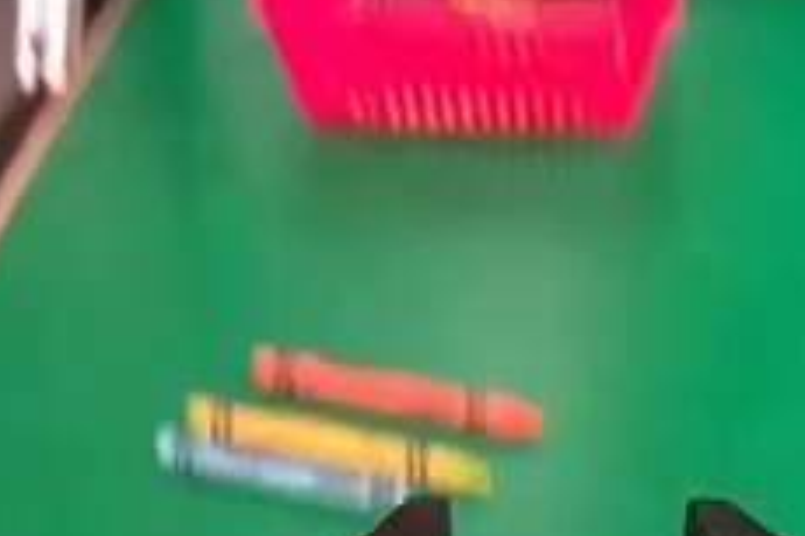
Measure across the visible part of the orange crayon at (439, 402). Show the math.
Physical size ≈ 9.1 cm
Edges: (254, 366), (539, 422)
Size in the image = √((539 - 254)² + (422 - 366)²) = 290 px
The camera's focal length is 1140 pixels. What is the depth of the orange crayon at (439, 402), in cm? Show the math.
Depth = focal length · physical size / size in the image = 1140 · 9.1 / 290 = 35.8 cm
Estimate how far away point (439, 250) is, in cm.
40.0
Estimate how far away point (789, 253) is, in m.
0.395
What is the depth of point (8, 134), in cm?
45.4
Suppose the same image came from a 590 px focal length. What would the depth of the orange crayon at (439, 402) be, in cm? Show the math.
Depth = focal length · physical size / size in the image = 590 · 9.1 / 290 = 18.5 cm
